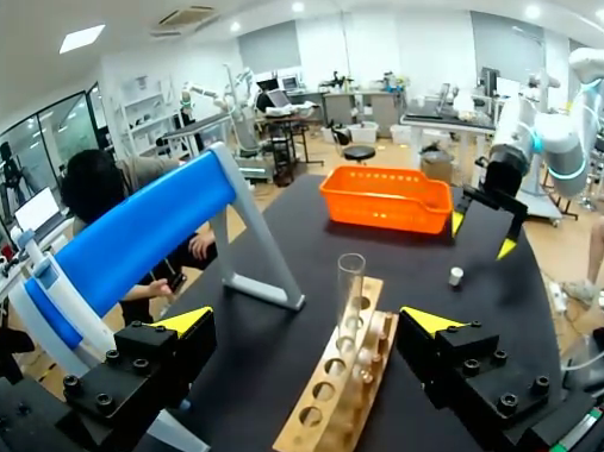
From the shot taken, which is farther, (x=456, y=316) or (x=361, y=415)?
(x=456, y=316)

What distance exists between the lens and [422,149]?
95.75 inches

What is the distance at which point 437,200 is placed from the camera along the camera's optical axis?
0.564 meters

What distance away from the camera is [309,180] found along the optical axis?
31.78 inches

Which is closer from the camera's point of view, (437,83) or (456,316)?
(456,316)

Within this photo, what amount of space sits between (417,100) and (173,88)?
443.7 centimetres

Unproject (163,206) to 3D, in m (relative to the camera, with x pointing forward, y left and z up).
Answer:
(0.228, 0.140, 0.019)

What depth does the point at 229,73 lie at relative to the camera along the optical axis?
256.6 centimetres

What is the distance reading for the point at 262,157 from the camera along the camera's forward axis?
8.697 ft

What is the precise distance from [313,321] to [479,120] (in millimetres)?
1818

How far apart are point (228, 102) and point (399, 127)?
238.8cm

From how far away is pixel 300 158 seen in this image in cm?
319.7

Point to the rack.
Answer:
[329,421]

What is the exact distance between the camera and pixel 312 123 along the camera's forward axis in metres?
4.713

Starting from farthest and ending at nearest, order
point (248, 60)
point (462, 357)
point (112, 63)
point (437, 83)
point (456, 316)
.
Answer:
point (248, 60), point (437, 83), point (112, 63), point (456, 316), point (462, 357)

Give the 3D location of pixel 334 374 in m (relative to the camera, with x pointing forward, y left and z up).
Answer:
(0.234, -0.034, -0.157)

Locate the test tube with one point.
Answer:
(350, 290)

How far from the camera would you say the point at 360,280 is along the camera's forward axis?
7.20 inches
